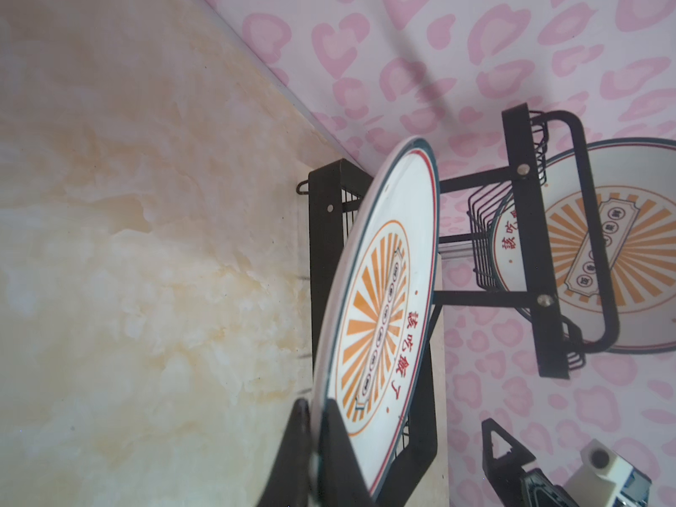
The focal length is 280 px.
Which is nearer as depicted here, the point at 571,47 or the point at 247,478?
the point at 247,478

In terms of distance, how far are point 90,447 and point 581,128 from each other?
0.40 meters

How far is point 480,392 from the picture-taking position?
2.707ft

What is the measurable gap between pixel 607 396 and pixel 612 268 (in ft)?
2.03

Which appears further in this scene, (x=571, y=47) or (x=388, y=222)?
(x=571, y=47)

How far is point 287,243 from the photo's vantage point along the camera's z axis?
349 millimetres

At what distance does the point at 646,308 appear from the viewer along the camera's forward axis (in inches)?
10.86

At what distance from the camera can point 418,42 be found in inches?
13.94

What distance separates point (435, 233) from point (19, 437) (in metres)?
0.29

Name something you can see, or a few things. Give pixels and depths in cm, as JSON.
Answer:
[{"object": "sunburst twin", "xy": [621, 245], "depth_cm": 28.7}]

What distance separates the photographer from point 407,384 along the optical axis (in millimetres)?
218

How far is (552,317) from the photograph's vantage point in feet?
0.73

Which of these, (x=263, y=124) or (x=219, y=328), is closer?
(x=219, y=328)

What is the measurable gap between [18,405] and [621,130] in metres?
0.75

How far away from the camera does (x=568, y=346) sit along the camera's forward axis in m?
0.22

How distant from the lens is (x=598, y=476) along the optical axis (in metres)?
0.35

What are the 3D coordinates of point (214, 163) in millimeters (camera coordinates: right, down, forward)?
(-125, -84, 275)

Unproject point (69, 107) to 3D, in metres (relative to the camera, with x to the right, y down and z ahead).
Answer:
(-0.188, -0.096, 0.182)
